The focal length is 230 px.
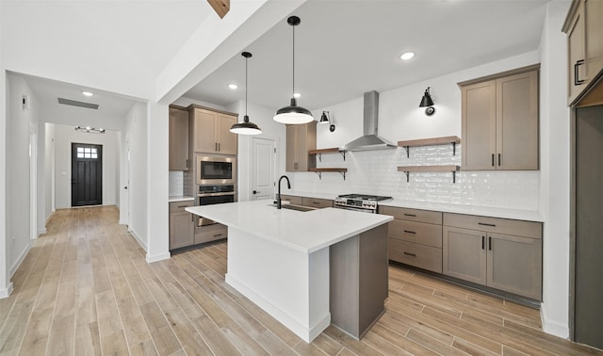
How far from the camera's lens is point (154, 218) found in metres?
3.52

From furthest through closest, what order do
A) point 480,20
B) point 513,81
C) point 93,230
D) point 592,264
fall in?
point 93,230
point 513,81
point 480,20
point 592,264

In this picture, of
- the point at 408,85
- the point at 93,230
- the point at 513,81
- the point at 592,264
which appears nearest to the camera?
the point at 592,264

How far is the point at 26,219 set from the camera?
11.7 ft

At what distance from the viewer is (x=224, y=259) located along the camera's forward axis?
354 centimetres

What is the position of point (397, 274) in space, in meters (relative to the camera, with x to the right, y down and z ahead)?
(1.25, 1.26, 3.04)

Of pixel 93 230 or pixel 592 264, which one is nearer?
pixel 592 264

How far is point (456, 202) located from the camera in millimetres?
3252

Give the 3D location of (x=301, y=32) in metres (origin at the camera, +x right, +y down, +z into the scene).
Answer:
(0.00, -1.46, 2.34)

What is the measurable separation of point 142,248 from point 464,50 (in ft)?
18.1

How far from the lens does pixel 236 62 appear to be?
301 centimetres

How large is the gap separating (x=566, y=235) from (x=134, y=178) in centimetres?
635

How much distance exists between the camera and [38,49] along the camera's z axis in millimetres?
2541

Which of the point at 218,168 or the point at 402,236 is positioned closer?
the point at 402,236

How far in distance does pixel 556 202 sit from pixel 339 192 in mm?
3122

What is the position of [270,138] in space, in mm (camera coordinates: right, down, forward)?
(-673, -859, 5125)

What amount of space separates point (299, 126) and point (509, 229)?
3.87 meters

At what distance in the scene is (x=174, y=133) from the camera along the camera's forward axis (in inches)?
161

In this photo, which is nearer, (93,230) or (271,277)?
(271,277)

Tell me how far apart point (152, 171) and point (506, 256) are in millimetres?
4572

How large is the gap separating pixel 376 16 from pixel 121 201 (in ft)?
23.3

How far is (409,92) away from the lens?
3723 mm

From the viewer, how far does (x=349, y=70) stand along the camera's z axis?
322 centimetres
